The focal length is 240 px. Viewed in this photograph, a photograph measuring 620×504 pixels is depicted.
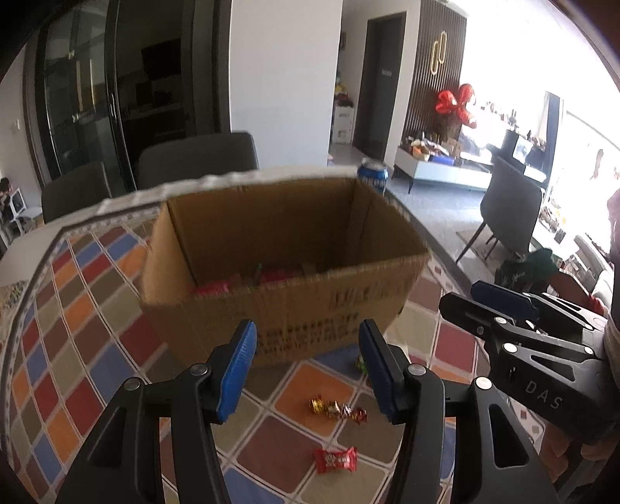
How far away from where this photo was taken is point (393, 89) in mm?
2206

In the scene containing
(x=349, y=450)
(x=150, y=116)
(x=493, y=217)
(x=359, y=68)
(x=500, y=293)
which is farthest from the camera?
(x=359, y=68)

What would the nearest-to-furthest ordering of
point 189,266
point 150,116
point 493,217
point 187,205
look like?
point 187,205 → point 189,266 → point 493,217 → point 150,116

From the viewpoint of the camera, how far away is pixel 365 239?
0.292 metres

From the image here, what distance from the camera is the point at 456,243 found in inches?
66.59

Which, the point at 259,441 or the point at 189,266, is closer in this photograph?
the point at 259,441

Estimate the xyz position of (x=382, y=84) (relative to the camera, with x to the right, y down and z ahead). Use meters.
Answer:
(0.995, -2.383, 2.393)

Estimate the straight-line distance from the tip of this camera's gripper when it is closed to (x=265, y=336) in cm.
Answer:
7.2

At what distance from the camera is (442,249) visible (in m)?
0.424

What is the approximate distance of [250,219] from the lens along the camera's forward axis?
272 mm

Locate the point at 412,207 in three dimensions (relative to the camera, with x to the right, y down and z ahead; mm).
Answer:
(985, -528, 2031)

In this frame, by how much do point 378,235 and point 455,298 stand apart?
0.149 meters

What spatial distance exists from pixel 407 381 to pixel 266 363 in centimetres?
19.4

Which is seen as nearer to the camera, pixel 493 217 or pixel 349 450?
pixel 349 450

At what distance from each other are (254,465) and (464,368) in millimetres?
286

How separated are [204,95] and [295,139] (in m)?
0.654

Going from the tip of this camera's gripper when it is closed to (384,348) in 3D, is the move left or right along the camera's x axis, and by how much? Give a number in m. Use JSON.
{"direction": "right", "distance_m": 0.030}

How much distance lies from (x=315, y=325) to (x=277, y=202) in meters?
0.146

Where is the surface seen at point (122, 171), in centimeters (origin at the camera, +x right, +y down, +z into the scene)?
(-120.7, -60.6, 112.4)

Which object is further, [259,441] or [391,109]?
[391,109]

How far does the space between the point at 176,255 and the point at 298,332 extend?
16.0cm

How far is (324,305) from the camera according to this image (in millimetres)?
178

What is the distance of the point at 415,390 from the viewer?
0.209 feet

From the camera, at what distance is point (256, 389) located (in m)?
0.233

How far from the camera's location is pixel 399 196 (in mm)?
2159

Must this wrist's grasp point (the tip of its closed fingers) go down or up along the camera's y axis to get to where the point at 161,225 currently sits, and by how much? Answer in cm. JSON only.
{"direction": "up", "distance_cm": 7.2}

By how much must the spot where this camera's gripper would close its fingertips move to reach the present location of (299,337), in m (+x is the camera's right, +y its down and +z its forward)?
(-0.007, 0.032, 0.078)
